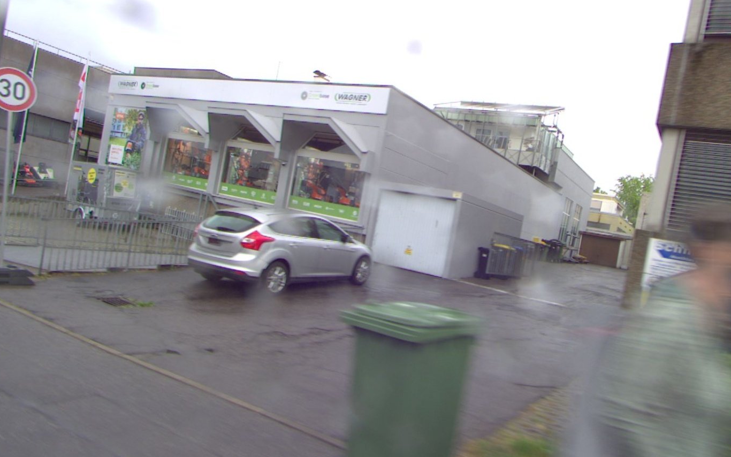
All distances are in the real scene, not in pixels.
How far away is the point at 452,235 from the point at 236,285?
22.2 feet

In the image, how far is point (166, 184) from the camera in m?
21.7

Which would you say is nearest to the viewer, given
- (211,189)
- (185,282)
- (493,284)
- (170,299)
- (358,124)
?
(170,299)

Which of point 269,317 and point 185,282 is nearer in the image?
point 269,317

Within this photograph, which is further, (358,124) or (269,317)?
(358,124)

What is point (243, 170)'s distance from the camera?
21220 millimetres

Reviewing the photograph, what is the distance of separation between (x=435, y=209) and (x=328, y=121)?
4.11 m

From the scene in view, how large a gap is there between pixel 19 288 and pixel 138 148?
53.0 ft

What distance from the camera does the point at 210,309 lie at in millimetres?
8378

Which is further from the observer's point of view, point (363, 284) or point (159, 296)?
point (363, 284)

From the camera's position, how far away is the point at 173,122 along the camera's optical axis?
73.3 ft

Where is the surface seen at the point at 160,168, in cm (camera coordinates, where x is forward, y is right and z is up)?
(2274, -847, 237)

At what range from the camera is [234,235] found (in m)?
9.09

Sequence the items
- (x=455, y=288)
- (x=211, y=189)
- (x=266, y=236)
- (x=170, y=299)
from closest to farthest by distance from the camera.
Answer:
(x=170, y=299) → (x=266, y=236) → (x=455, y=288) → (x=211, y=189)

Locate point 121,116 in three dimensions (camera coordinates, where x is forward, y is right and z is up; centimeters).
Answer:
(2391, -1053, 467)

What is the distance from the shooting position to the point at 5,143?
30914 mm

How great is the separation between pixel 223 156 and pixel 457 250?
1038 centimetres

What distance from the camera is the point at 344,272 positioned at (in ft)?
36.3

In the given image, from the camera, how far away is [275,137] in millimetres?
18340

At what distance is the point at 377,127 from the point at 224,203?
22.9ft

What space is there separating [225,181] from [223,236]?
54.9 feet

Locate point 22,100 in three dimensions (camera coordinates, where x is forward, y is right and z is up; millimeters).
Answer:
(8148, -4980, 1785)

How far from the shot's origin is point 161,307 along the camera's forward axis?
8.18 metres
